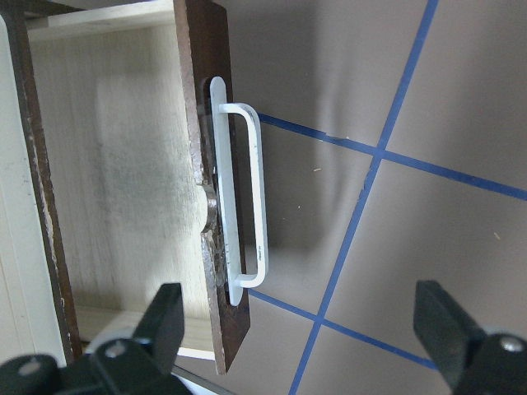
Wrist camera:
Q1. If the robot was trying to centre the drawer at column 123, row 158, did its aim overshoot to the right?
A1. Yes

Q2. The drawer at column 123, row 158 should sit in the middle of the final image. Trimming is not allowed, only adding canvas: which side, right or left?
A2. Left

